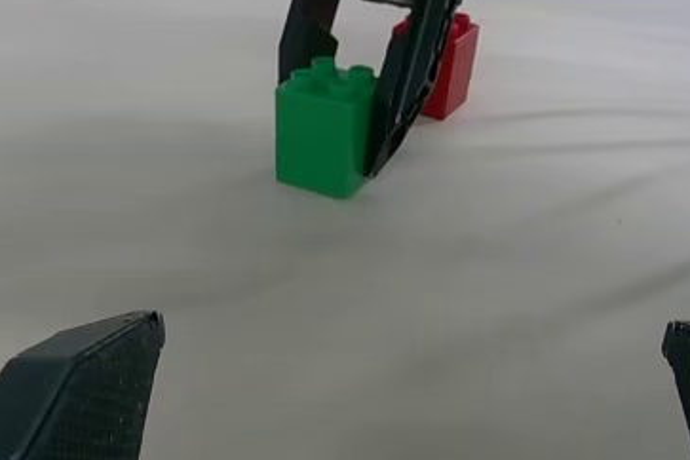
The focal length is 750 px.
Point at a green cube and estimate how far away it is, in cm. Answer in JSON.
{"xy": [327, 126], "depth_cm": 26.9}
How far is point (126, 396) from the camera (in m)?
0.09
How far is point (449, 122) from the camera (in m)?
0.34
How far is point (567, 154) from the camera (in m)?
0.33
